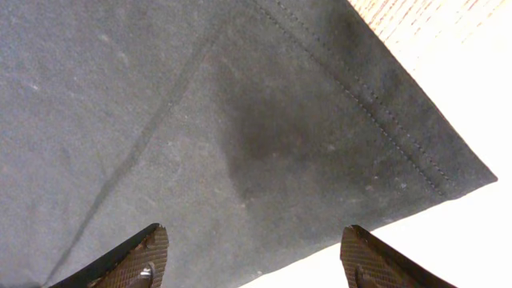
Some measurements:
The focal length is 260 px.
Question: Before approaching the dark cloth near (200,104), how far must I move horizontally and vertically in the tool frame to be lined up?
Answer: 2.9 centimetres left, 3.2 centimetres up

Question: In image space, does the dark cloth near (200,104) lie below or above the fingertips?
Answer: above

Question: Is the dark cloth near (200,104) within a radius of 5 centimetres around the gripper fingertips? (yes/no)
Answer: no

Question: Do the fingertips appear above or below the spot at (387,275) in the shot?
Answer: above

